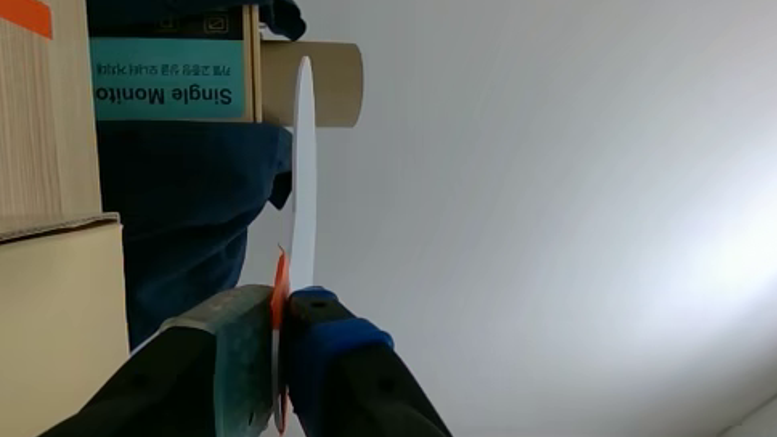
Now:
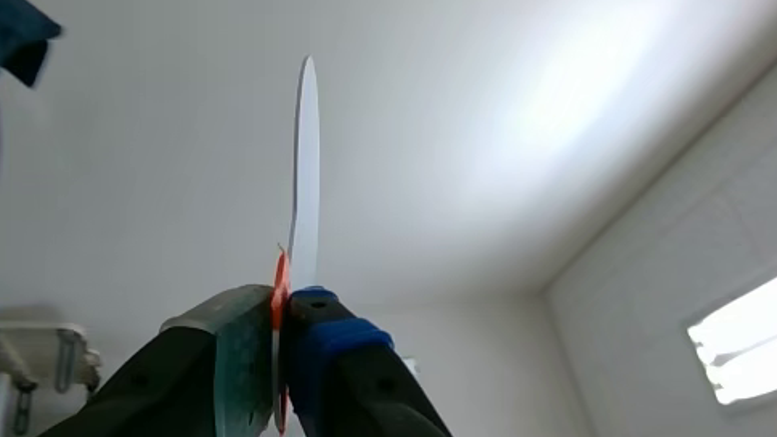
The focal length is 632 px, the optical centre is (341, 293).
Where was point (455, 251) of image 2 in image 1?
[624, 382]
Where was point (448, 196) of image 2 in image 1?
[625, 326]
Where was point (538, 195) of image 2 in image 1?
[726, 333]
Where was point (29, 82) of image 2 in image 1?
[279, 205]
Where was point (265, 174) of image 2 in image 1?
[441, 287]
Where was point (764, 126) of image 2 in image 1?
out of view
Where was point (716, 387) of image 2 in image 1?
out of view
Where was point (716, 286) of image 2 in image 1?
out of view
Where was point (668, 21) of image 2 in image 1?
out of view
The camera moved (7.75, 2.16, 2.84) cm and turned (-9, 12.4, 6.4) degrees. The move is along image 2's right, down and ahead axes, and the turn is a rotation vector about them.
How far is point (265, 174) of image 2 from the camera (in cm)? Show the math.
In image 1: (441, 287)
Lens distortion: small
Without the rotation = (441, 287) rotated by (9, -12.4, -6.4) degrees = (297, 184)
Shift in x = 297 - 265 = 32 px
Pixels from centre = 297 - 341 = -44 px
Depth = (focal length * move right - pixels from centre * move ahead) / shift = (632 * 7.75 - (-44) * 2.84) / 32 = (4898 - (-124.96)) / 32 = 5022.96 / 32 = 157.0 cm
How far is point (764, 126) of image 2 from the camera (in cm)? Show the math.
In image 1: out of view, so can't triangulate
Depth by eye: about 147.2 cm
